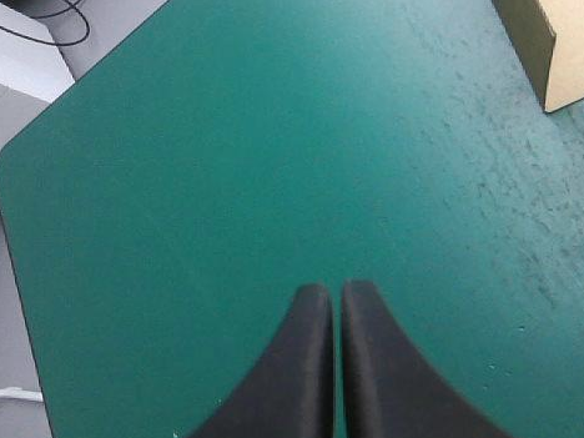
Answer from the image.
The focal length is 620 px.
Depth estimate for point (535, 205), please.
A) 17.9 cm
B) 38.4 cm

B) 38.4 cm

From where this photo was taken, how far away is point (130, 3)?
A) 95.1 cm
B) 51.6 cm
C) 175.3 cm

C) 175.3 cm

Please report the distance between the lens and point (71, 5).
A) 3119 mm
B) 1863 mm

B) 1863 mm

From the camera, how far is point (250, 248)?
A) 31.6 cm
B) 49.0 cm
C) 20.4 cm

B) 49.0 cm

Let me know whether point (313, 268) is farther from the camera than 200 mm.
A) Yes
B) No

A) Yes

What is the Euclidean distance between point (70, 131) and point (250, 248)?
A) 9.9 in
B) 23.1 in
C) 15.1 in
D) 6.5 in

A) 9.9 in

